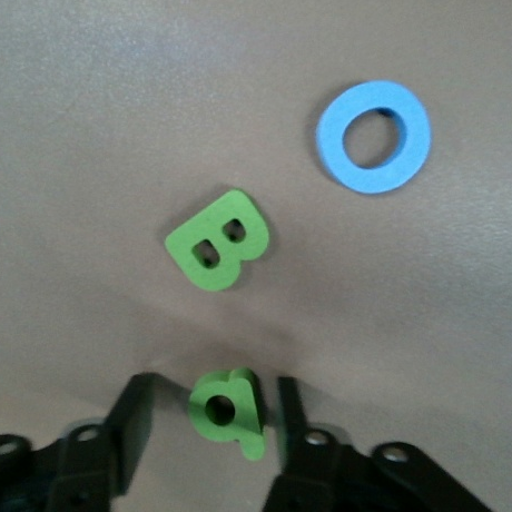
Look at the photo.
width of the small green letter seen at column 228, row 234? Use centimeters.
2.2 centimeters
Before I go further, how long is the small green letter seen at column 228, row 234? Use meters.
0.031 meters
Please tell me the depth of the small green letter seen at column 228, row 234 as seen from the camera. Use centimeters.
14.4 centimeters
